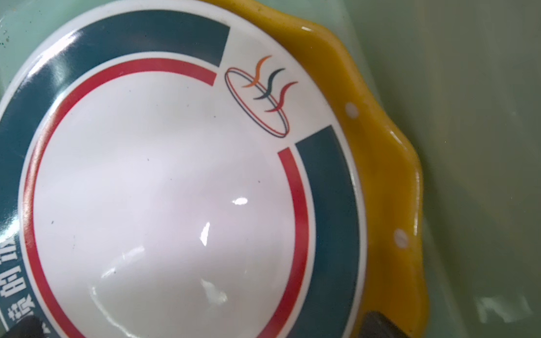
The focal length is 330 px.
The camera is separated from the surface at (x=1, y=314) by 12.7 cm.
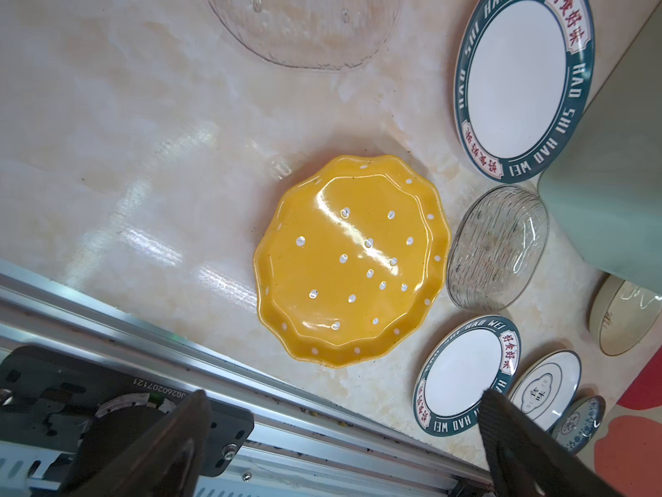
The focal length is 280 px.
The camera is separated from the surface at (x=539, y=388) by 46.4 cm.
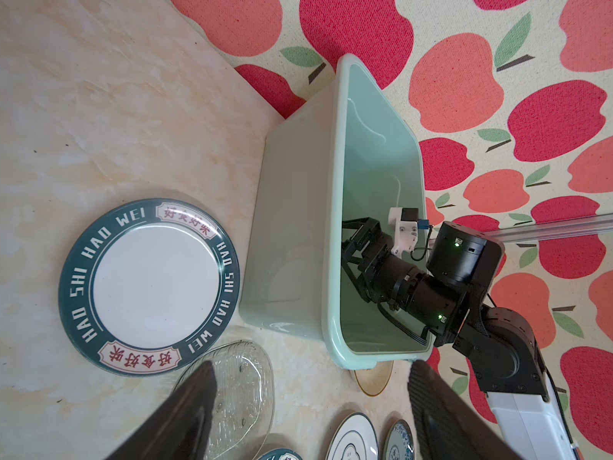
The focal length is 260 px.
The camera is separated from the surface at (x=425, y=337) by 38.3 cm.
